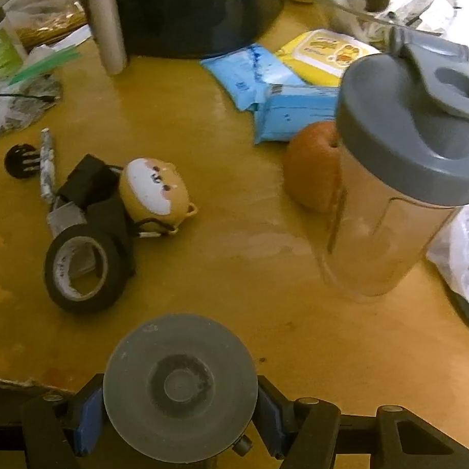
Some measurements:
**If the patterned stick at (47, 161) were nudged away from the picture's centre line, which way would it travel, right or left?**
left

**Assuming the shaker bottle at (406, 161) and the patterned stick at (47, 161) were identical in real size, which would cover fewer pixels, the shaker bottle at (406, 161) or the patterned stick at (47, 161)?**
the patterned stick

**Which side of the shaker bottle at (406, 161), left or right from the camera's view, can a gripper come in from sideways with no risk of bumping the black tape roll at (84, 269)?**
right

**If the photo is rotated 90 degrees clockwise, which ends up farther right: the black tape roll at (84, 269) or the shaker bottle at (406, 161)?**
the shaker bottle

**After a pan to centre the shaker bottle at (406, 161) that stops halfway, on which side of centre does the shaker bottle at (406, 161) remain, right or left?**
right

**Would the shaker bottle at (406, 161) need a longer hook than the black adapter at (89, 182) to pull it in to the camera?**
no

